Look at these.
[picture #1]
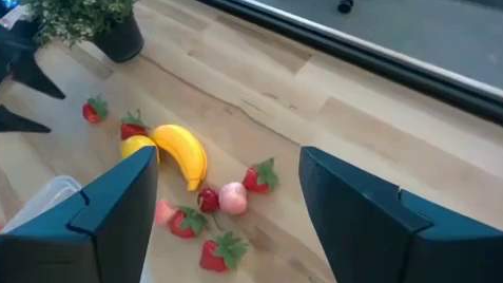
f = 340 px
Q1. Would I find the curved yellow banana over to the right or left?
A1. left

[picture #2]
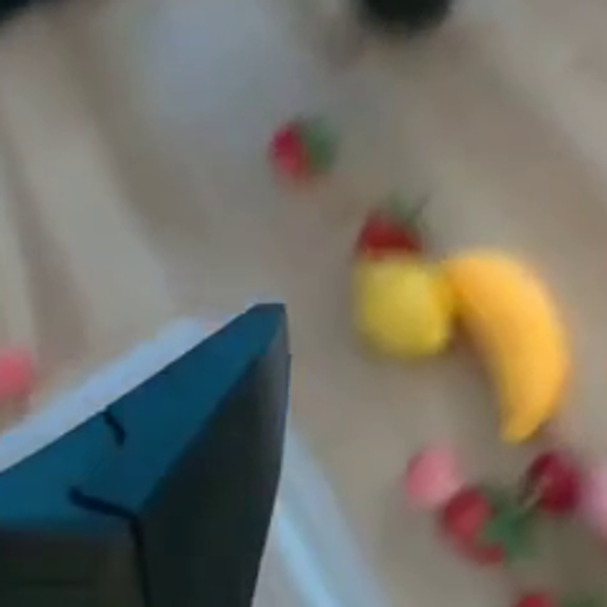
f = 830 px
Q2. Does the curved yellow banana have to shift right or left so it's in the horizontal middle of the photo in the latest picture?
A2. left

